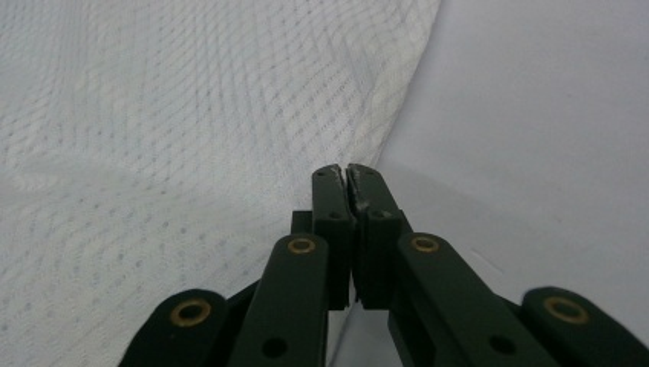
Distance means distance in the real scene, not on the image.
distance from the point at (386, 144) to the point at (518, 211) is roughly 5 cm
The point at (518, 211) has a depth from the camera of 11 cm.
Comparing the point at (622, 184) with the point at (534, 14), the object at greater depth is the point at (534, 14).
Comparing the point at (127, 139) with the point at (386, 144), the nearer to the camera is the point at (386, 144).
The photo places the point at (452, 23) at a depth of 14 cm.
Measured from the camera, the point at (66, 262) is 12 cm away.
